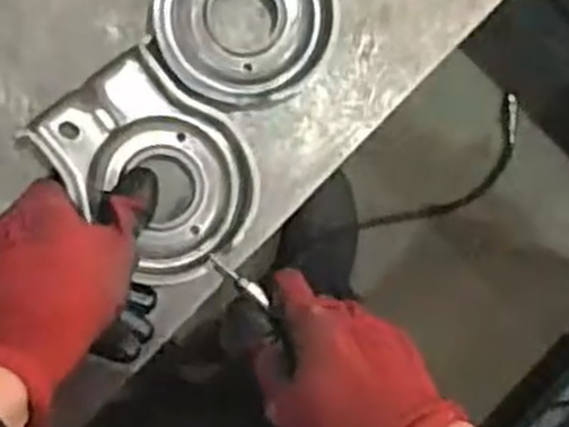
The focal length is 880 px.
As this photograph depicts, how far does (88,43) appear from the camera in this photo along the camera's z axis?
1.654 ft

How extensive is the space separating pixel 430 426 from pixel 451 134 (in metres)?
0.852

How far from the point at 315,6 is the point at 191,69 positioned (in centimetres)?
8.1

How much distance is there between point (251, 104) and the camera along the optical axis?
49.7 cm

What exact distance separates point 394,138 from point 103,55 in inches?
30.60

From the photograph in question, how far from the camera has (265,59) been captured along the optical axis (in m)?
0.504

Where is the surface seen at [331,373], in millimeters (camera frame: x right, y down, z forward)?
(24, 82, 462)

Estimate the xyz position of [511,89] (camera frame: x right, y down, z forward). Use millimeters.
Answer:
(332, -182, 1285)

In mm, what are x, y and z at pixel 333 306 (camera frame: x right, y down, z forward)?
(26, 50, 479)

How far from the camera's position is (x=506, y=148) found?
4.271ft

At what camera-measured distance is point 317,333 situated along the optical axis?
47.1 centimetres

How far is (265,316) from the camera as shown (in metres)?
0.489

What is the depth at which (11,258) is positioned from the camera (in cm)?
41.9

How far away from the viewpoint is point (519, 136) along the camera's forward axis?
1.304 meters

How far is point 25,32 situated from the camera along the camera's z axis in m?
0.503

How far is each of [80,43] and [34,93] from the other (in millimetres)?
39

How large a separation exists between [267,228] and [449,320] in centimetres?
82.7
